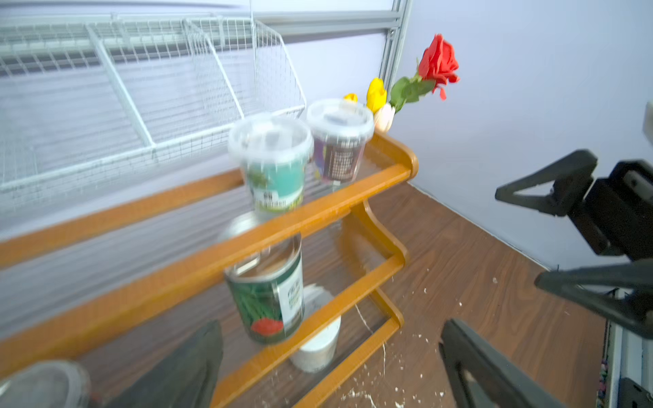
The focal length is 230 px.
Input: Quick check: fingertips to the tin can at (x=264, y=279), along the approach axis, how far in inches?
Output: 3.0 inches
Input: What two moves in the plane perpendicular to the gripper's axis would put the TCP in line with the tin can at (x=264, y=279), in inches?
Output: 2.0 inches to the left and 1.9 inches down
